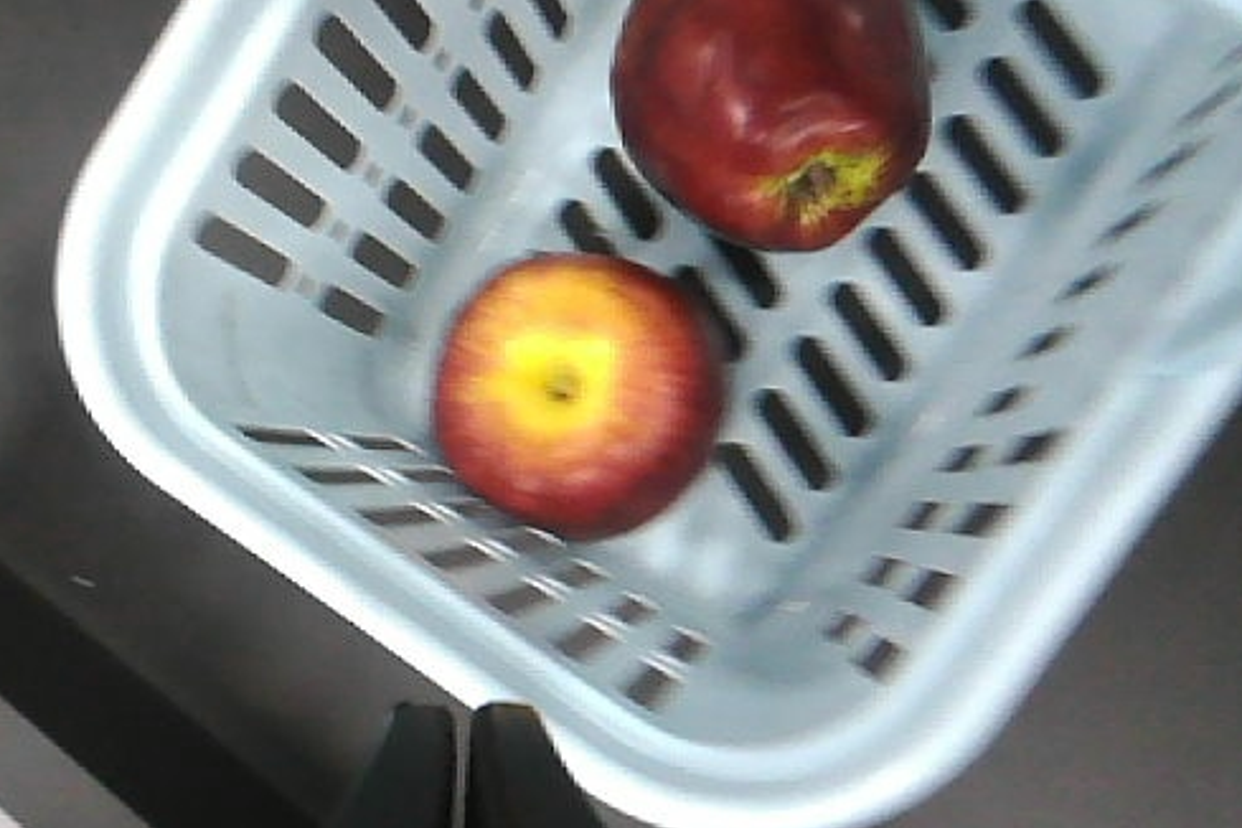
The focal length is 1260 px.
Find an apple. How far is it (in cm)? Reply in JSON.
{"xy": [773, 102], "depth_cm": 29.1}
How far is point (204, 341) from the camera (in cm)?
26.7
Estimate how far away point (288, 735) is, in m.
0.401
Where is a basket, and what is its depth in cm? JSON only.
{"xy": [981, 384], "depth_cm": 34.0}
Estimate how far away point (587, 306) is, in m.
0.310
